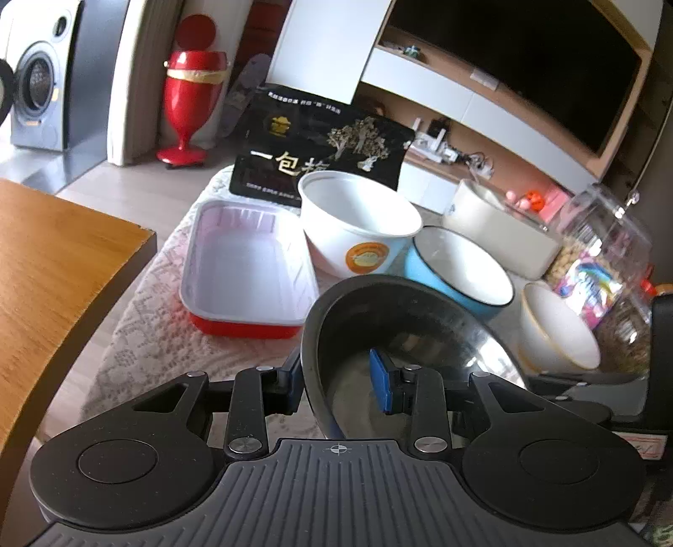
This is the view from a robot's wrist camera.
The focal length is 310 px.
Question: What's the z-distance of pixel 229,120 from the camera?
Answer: 165.1 cm

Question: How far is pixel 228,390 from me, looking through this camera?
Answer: 9.0 cm

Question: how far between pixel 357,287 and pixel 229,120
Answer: 187.1 cm

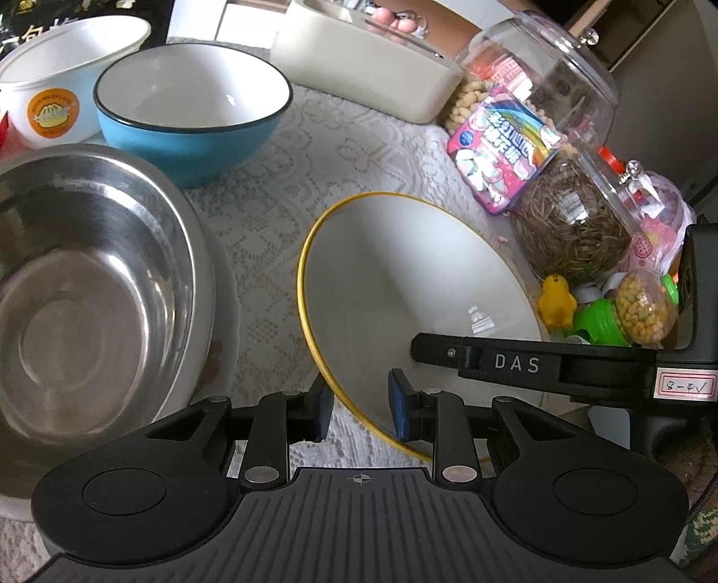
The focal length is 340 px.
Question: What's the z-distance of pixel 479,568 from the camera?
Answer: 3.6 cm

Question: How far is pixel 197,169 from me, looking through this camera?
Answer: 17.7 cm

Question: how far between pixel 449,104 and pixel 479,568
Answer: 52.0 cm

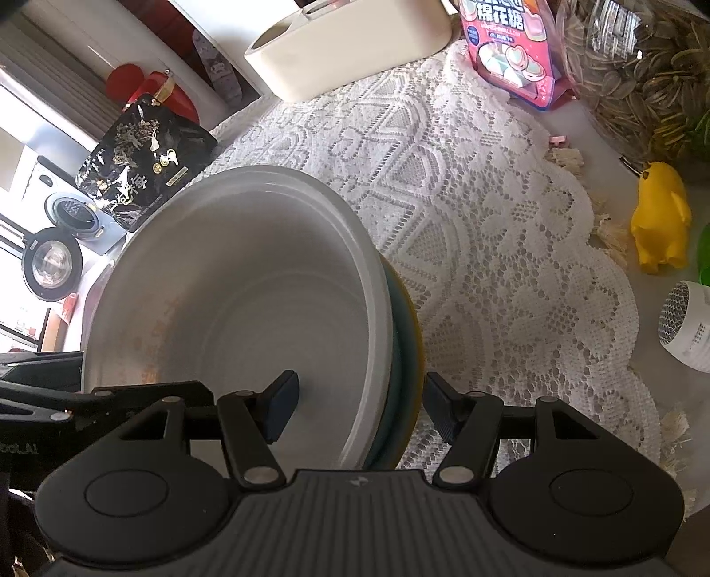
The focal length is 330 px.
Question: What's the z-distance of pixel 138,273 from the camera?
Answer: 13.0 cm

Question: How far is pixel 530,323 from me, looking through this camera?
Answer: 16.2 cm

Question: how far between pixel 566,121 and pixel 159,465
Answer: 30.4 cm

